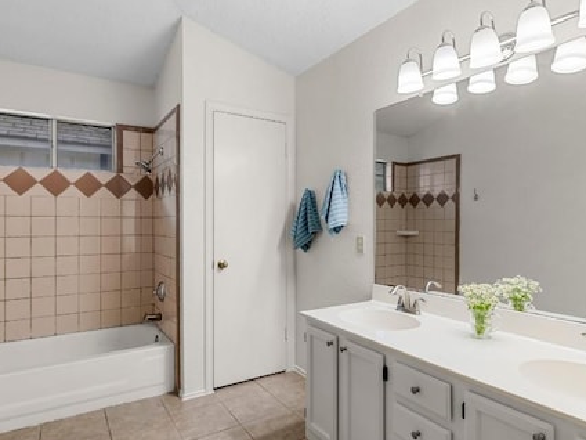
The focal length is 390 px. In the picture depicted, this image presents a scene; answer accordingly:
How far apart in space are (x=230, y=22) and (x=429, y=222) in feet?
6.11

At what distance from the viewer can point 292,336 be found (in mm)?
3183

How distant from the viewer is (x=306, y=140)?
3.05 m

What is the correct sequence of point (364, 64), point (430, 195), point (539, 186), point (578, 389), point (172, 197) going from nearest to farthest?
1. point (578, 389)
2. point (539, 186)
3. point (430, 195)
4. point (364, 64)
5. point (172, 197)

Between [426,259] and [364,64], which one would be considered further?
[364,64]

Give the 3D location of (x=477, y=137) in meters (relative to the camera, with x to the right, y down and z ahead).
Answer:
(0.89, -0.40, 1.87)

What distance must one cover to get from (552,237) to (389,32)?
148cm

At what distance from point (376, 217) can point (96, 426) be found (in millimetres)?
2145

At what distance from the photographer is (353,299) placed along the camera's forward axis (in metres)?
2.55

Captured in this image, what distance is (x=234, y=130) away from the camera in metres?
2.92

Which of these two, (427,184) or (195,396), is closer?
(427,184)

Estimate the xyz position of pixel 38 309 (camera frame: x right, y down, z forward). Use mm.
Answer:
(-1982, 698, 3129)

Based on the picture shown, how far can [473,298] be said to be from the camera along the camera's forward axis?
1.65 meters

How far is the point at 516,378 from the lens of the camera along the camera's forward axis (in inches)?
47.9

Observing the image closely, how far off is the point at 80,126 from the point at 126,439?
2449 millimetres

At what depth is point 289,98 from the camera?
10.4ft

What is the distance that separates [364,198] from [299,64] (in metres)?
1.22

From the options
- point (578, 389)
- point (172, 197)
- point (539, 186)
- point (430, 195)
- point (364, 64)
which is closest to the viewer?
point (578, 389)

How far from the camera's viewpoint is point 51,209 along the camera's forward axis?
3.19 meters

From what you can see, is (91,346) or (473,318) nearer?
(473,318)

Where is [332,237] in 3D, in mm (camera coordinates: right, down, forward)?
(284, 123, 2754)

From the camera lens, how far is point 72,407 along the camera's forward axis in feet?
8.44

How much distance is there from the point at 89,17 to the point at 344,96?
1.78 metres
